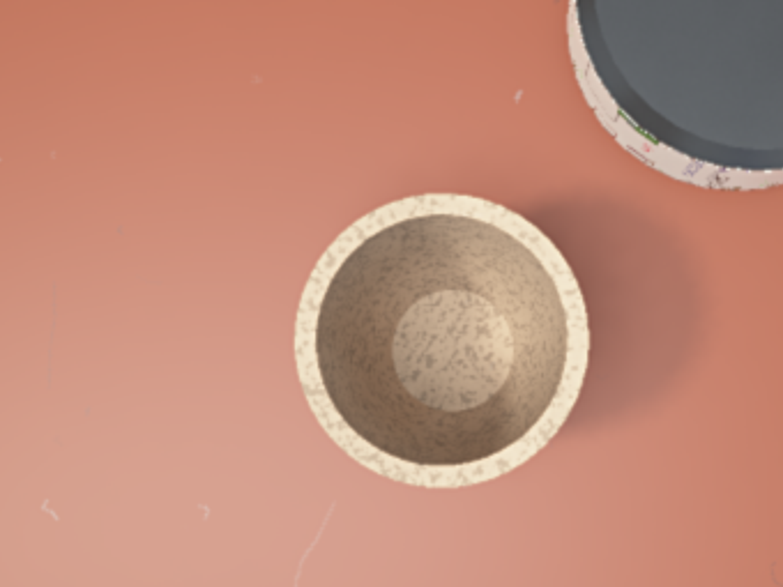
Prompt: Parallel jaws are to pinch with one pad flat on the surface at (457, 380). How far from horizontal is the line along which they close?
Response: 90°

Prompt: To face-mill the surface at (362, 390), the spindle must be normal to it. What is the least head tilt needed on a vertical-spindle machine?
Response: 81°

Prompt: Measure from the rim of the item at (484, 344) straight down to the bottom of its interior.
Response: 6 cm

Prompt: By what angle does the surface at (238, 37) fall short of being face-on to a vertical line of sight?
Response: 0°

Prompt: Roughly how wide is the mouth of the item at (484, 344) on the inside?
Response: 5 cm

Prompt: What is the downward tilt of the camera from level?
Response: 83°

